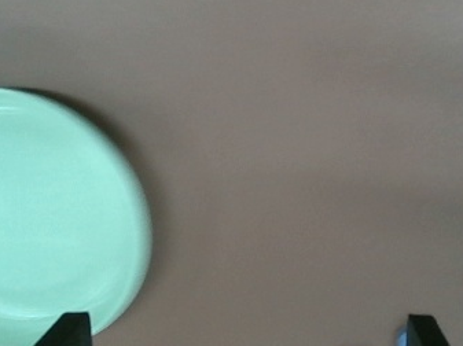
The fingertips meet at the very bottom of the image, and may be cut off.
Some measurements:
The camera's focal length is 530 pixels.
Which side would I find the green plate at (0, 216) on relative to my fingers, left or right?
Left

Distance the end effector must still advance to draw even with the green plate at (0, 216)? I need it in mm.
225 millimetres

